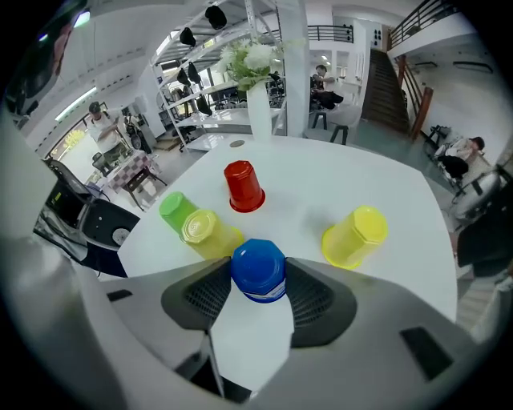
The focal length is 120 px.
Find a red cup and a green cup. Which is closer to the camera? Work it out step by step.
Red cup: pixel (246, 194), depth ≈ 20.6 cm
Green cup: pixel (175, 208), depth ≈ 15.3 cm
Comparison: 15.3 < 20.6
Closer to the camera: green cup
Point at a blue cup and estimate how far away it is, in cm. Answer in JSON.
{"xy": [257, 261], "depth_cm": 10.1}
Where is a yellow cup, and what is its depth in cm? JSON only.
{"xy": [214, 239], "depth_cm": 13.3}
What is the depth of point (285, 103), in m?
1.212
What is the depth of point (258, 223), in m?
0.213
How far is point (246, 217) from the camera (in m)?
0.224
